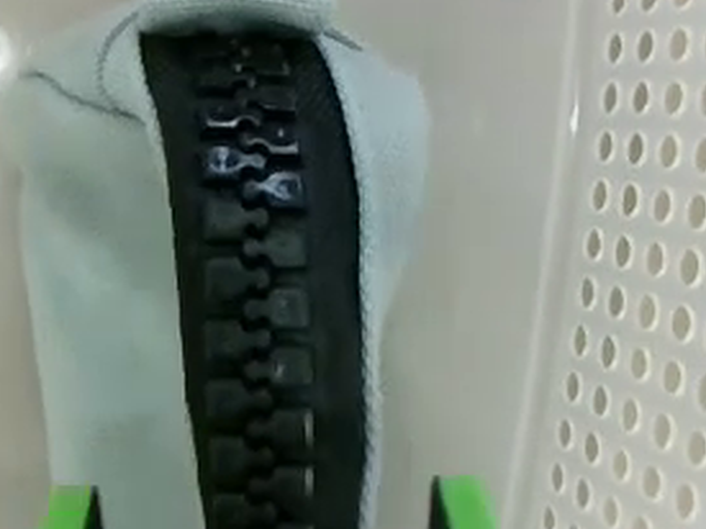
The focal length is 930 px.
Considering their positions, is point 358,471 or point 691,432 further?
point 691,432

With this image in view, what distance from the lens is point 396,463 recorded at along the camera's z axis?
0.231 metres

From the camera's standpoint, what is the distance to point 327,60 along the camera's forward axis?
0.135m

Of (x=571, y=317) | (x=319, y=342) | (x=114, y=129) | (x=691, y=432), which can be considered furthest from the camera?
(x=571, y=317)

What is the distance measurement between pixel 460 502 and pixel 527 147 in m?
0.111

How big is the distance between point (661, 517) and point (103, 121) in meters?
0.139

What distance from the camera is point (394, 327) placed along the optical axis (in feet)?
0.736

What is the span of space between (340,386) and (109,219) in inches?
2.48

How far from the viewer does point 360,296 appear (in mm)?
126

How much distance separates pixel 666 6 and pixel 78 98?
128mm

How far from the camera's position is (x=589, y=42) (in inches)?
8.77

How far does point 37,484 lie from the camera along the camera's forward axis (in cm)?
20.7

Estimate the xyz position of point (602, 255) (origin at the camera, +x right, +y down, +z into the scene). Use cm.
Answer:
(5.8, -0.2, 21.3)

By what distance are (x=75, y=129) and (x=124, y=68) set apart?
2.5cm

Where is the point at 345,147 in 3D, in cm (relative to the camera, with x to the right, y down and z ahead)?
(-0.1, -1.6, 13.0)

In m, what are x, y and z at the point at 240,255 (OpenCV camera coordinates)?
(-0.015, -0.001, 0.121)

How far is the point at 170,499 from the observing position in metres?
0.172

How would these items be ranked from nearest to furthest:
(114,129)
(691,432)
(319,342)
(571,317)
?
(319,342)
(114,129)
(691,432)
(571,317)

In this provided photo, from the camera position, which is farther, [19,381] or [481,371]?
[481,371]

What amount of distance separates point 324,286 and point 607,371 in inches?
4.30

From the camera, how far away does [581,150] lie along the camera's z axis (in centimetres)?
22.4

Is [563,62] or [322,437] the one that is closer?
[322,437]

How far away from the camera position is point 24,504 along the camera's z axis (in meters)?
0.206
